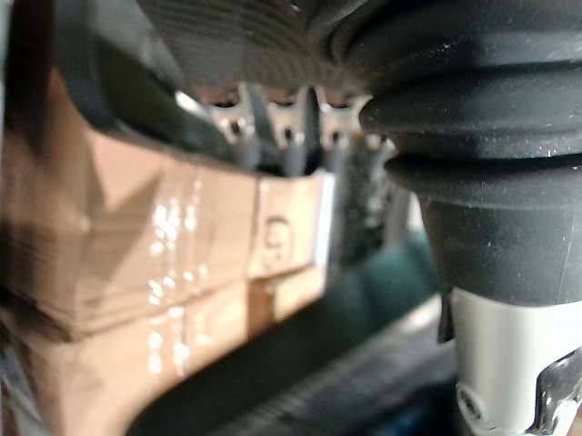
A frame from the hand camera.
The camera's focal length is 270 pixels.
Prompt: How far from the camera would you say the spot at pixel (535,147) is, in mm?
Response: 54 millimeters

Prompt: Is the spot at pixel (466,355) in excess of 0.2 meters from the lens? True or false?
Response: false

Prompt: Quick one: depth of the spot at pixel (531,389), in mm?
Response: 83 millimeters

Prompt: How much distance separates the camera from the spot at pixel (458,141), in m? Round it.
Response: 0.06 meters

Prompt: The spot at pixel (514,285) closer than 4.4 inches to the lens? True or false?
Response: true

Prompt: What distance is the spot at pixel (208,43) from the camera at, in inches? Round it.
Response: 3 inches

